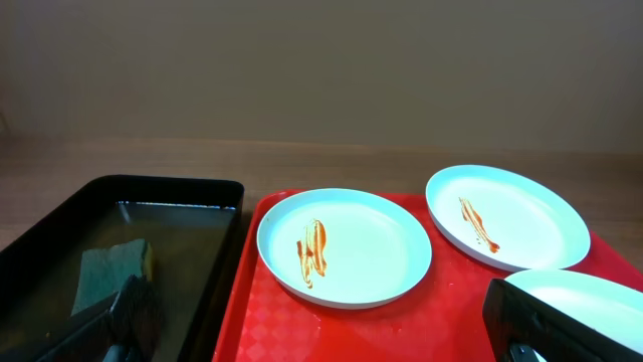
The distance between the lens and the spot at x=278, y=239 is 37 centimetres.
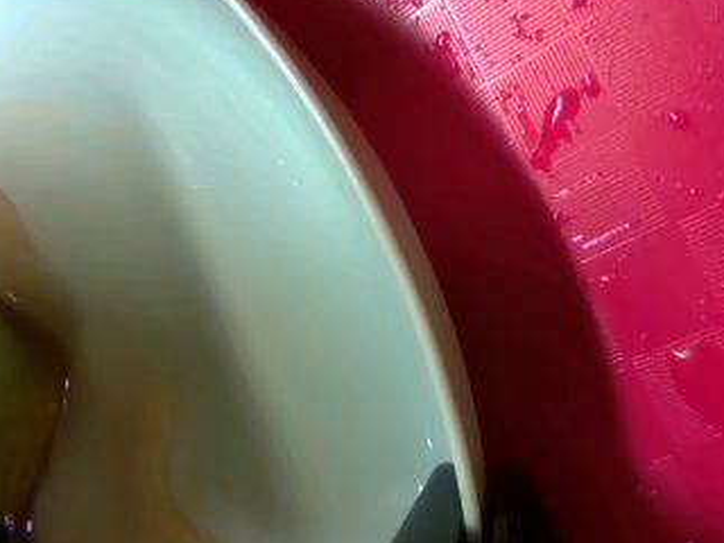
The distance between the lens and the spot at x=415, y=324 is 9 centimetres.
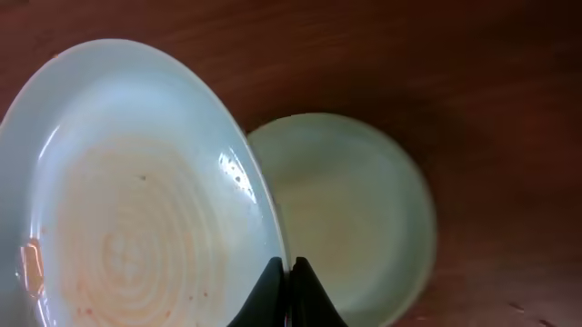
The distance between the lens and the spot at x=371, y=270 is 25 centimetres.
